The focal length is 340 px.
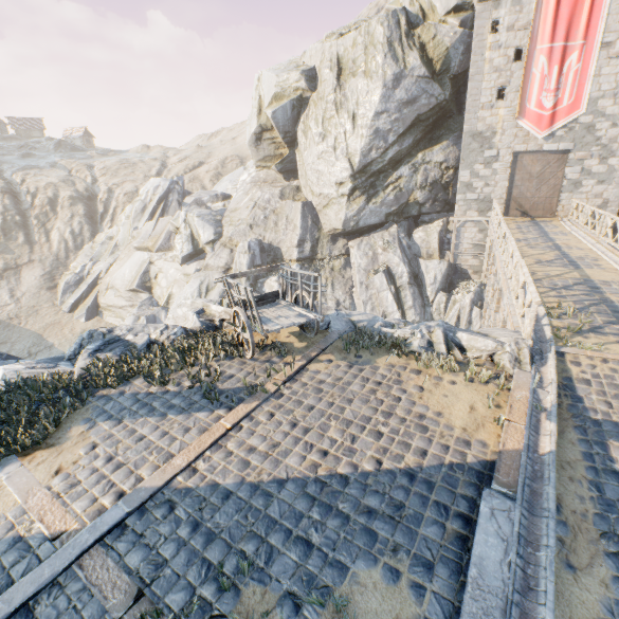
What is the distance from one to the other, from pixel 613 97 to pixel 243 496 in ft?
85.0

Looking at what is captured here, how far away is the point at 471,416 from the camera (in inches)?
220

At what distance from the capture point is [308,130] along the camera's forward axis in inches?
1076

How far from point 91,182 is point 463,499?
2384 inches

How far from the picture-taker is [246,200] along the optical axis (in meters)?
31.4

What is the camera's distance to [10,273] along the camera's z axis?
112 ft

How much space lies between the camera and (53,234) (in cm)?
3892

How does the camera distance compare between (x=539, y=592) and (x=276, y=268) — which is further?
(x=276, y=268)

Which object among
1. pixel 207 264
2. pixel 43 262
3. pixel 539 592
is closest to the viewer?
pixel 539 592

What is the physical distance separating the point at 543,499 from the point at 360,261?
22.5m

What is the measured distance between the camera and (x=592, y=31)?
1705 cm

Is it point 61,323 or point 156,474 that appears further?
point 61,323

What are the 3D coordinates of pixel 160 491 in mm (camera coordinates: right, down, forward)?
(-2016, 2463, 4703)

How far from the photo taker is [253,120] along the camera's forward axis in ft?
103

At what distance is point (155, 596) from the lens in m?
3.56

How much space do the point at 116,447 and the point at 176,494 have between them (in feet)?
5.15

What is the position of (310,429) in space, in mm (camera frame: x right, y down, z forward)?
(28, 1949, 5580)

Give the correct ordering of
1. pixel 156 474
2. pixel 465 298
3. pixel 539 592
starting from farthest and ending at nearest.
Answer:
pixel 465 298
pixel 156 474
pixel 539 592

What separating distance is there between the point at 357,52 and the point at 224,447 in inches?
1088

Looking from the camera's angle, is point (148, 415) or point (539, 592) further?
point (148, 415)

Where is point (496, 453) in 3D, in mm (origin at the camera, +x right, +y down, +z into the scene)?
(2731, 2084, 4871)

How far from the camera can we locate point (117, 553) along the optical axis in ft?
13.1

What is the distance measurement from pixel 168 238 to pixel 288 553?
109 ft
